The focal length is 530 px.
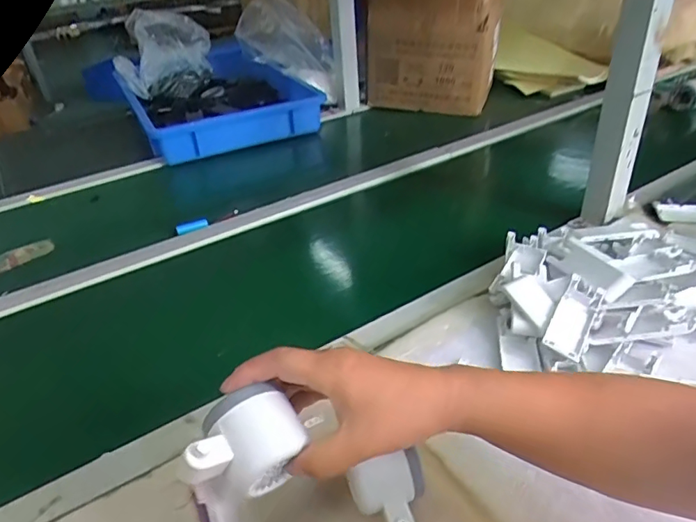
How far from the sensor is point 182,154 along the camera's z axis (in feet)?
3.384

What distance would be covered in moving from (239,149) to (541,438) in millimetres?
899

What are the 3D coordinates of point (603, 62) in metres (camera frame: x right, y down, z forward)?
(0.602, -0.466, 1.243)

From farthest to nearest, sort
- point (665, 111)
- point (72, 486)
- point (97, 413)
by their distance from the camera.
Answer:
point (665, 111), point (97, 413), point (72, 486)

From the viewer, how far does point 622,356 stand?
1.769ft

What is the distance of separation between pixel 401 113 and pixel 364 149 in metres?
0.121

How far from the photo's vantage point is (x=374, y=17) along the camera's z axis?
1141 millimetres

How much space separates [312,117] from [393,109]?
0.241m

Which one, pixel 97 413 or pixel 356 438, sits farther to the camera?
pixel 97 413

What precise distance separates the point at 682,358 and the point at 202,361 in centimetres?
72.7

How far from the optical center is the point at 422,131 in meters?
1.260

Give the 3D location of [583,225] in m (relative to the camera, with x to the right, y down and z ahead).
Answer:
(0.332, -0.049, 0.743)

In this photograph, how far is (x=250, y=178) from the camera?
3.676ft

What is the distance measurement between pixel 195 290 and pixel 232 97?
0.614m

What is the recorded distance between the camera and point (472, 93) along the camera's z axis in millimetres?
1159

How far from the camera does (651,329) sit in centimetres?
55.5

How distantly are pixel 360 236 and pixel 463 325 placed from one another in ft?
2.347

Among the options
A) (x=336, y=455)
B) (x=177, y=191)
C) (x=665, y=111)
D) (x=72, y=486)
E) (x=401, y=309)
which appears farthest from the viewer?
(x=665, y=111)

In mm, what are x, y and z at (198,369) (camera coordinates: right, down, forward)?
(-267, 193, 941)

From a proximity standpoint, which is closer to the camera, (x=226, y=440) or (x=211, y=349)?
(x=226, y=440)

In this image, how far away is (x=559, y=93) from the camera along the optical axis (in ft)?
4.247

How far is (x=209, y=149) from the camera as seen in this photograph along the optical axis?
1.042 meters

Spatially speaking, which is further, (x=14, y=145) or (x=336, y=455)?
(x=14, y=145)
